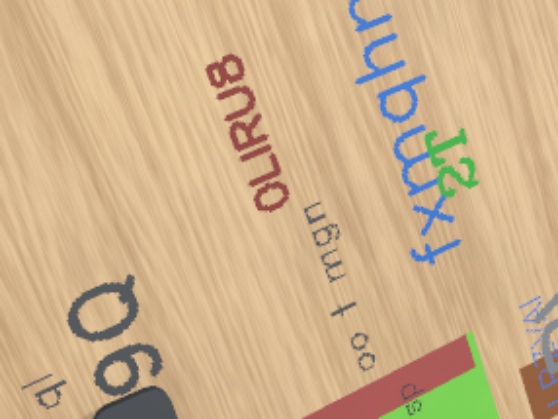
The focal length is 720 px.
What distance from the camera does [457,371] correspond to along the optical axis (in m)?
0.25

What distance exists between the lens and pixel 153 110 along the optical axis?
0.21m

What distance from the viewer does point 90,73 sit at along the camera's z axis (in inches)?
7.88

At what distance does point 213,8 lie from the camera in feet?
0.69

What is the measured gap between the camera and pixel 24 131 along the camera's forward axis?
195mm
